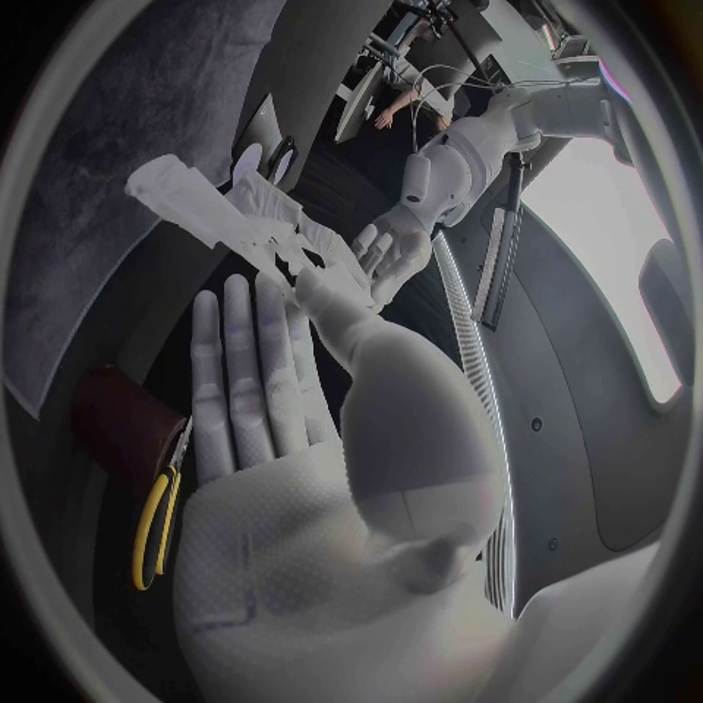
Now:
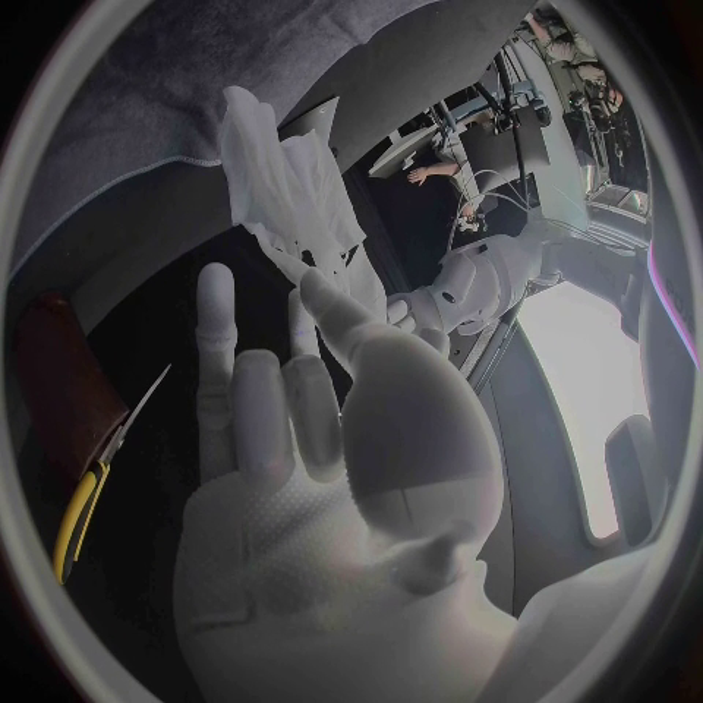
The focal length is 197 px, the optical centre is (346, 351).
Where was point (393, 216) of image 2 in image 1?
[374, 167]
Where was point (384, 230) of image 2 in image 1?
[371, 185]
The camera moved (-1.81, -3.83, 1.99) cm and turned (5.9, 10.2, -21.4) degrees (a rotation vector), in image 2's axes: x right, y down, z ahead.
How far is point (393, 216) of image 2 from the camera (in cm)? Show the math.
Same point in image 1: (374, 167)
Lens distortion: too large to triangulate
Depth by eye ≈ 221.7 cm
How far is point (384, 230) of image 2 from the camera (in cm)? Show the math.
Same point in image 1: (371, 185)
Lens distortion: too large to triangulate
Depth by eye ≈ 222.0 cm
